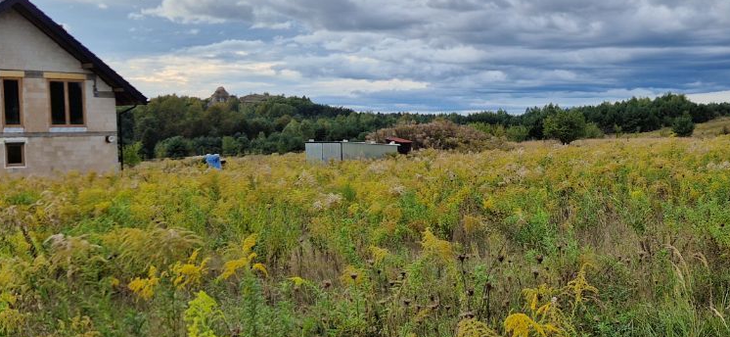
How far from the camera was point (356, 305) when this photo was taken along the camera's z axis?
516cm

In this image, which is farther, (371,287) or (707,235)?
(707,235)

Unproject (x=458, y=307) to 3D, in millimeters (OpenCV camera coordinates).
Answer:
(743, 1098, 5490)

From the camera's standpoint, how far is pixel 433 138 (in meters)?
49.0

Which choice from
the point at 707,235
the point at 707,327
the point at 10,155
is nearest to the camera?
the point at 707,327

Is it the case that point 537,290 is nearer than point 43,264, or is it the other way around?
point 537,290

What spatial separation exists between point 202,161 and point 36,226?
14.6 meters

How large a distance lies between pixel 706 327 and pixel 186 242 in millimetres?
4833

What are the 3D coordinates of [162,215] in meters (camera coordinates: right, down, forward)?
(-2.71, 0.64, 9.78)

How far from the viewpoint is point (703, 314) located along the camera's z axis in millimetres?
5090

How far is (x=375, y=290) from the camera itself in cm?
605

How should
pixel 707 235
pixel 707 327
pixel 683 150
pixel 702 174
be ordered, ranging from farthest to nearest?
pixel 683 150 → pixel 702 174 → pixel 707 235 → pixel 707 327

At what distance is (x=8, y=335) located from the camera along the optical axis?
485 centimetres

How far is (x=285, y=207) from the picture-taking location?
35.1ft

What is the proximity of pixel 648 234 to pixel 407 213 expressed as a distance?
3210 millimetres

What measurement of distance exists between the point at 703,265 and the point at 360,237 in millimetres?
3894

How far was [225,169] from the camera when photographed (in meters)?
18.8

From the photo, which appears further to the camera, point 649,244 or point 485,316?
point 649,244

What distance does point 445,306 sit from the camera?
18.3ft

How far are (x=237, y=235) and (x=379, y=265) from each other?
8.65ft

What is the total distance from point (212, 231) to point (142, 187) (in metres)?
3.83

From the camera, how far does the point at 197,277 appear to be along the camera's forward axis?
19.0 feet

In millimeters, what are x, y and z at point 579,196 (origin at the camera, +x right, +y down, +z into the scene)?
(3358, 435, 10733)
